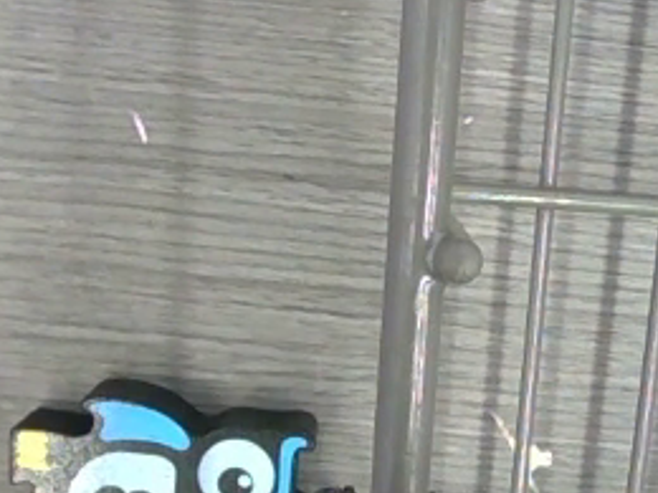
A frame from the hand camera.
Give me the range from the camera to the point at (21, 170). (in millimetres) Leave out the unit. 263
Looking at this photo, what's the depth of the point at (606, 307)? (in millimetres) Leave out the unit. 262
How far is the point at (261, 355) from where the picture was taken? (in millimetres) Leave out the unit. 265
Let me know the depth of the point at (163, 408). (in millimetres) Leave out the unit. 253
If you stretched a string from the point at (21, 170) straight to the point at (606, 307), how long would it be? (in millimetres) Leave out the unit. 142
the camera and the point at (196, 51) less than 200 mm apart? No.
